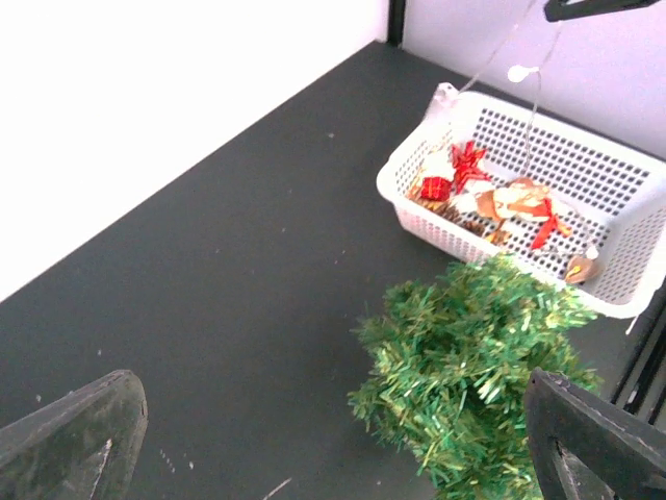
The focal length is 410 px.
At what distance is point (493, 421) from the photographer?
27.8 cm

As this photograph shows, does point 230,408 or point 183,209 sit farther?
point 183,209

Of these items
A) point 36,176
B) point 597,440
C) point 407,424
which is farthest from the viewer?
point 36,176

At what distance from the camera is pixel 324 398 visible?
501 mm

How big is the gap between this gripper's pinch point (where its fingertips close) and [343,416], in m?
0.425

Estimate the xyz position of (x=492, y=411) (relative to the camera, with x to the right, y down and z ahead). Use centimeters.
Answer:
(10.9, 10.9, 27.9)

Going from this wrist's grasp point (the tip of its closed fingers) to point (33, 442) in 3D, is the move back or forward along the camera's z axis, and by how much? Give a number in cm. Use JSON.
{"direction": "back", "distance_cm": 3.4}

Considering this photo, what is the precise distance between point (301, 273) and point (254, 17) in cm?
42.5

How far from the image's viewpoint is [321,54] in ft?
2.706

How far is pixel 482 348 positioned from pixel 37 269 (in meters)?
0.662

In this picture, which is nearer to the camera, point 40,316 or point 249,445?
point 249,445

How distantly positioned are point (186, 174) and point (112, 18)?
0.269 metres

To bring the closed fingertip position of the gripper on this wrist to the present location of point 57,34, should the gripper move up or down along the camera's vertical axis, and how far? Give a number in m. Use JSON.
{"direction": "up", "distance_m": 0.289}

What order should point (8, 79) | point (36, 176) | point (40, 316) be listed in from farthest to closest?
point (40, 316) → point (36, 176) → point (8, 79)

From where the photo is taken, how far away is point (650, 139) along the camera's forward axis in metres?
0.739

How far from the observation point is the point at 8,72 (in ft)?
1.509

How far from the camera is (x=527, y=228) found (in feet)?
2.015

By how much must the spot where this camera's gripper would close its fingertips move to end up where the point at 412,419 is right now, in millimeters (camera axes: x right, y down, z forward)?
(53, 81, 183)

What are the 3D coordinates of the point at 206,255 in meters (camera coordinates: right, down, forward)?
(-0.197, 0.005, 0.627)

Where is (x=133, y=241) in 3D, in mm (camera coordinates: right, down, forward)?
(-322, -18, 651)

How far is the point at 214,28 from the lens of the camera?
61.8cm

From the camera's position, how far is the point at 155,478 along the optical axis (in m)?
0.461

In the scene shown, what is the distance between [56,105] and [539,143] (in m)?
0.675

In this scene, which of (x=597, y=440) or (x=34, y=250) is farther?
(x=34, y=250)

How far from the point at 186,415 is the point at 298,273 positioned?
0.773ft

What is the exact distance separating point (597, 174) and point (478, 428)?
0.487 m

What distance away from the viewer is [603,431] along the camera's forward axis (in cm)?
6.7
